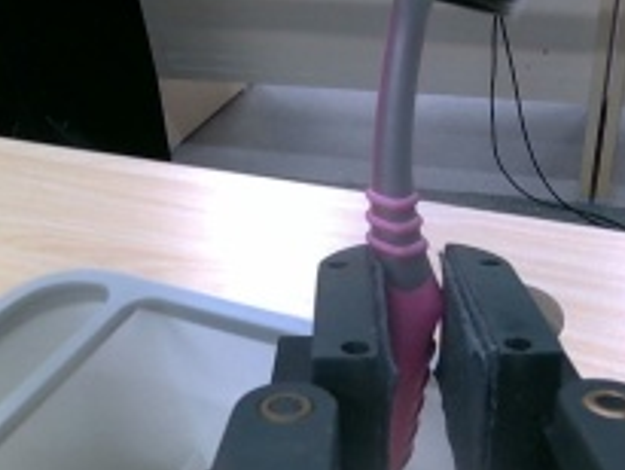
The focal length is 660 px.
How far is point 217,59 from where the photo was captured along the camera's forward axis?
5.759 feet

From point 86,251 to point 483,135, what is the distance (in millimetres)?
1347

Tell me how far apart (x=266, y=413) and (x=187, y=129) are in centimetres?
210.6

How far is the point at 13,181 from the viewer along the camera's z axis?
1.682ft

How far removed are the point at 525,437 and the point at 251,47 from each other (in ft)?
5.57

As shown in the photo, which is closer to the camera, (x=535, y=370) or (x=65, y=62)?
(x=535, y=370)

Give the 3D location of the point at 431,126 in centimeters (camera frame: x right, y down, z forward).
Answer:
(30.4, -27.3, 167.7)

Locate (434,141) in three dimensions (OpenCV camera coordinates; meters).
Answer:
(0.315, -0.237, 1.690)

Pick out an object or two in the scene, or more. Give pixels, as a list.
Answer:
- light grey holder (10, 386)

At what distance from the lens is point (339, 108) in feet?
6.90

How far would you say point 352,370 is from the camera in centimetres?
7.7

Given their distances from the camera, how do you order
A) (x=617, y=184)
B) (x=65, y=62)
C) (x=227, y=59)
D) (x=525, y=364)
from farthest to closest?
(x=227, y=59)
(x=617, y=184)
(x=65, y=62)
(x=525, y=364)

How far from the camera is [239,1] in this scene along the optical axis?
5.332 feet

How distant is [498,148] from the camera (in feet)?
5.31

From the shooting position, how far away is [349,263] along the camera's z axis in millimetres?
101

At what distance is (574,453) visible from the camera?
0.215 feet

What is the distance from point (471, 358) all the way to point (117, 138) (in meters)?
1.48

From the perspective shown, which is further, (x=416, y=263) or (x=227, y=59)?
(x=227, y=59)
